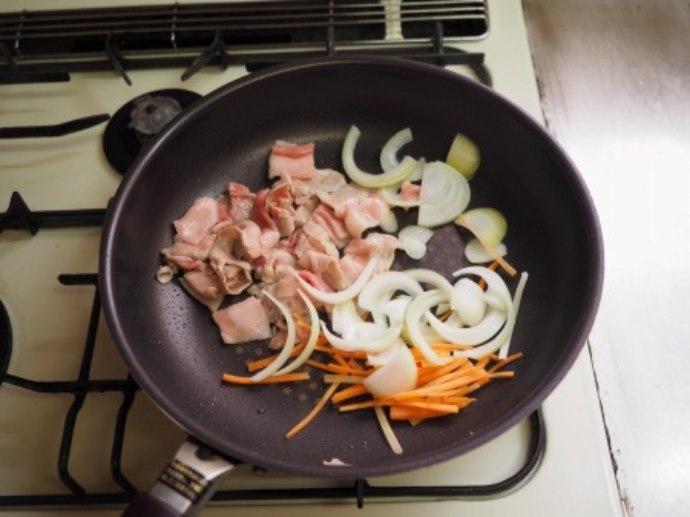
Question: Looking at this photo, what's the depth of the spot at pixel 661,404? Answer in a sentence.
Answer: In this image, the depth of the spot at pixel 661,404 is roughly 526 mm.

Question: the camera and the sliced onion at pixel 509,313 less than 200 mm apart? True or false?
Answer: False.

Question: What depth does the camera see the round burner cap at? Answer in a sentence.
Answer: From where the picture was taken, the round burner cap is about 602 mm away.

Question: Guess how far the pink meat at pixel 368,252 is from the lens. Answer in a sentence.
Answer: Measured from the camera, the pink meat at pixel 368,252 is 550 mm away.

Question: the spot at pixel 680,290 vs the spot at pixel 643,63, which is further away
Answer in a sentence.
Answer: Of the spot at pixel 680,290 and the spot at pixel 643,63, the one with the larger depth is the spot at pixel 643,63.

